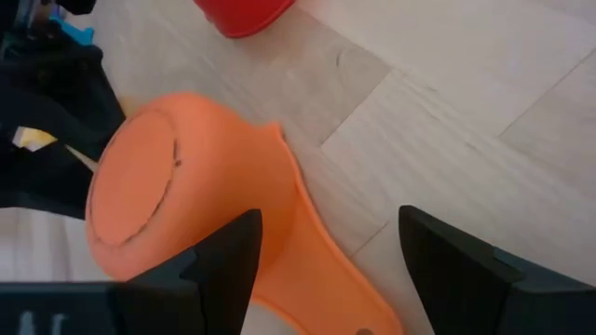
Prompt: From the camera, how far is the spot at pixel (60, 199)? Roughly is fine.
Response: 159 mm

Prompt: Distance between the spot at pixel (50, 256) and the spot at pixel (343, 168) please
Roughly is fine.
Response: 236 mm

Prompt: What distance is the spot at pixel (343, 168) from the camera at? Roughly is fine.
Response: 115 mm

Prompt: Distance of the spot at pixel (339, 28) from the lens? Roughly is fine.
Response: 132 mm

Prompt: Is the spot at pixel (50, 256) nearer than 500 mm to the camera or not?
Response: yes

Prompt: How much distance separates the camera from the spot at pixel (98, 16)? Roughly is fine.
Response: 286 mm

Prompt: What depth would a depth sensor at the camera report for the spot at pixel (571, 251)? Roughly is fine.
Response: 76 mm

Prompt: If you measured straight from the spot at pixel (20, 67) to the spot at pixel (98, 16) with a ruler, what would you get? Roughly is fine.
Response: 207 mm

